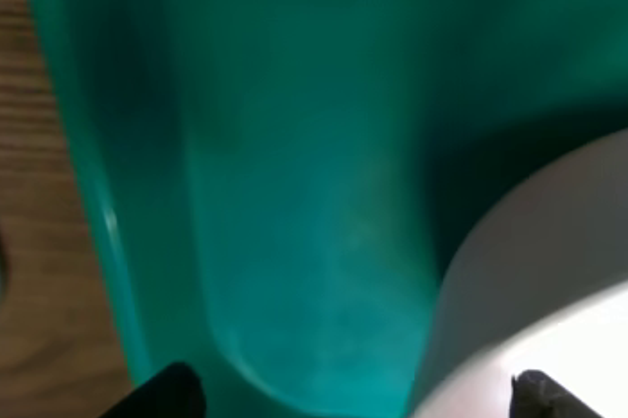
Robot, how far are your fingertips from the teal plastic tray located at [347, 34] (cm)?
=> That's about 6.3 cm.
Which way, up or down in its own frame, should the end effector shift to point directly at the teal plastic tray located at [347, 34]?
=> Shift up.
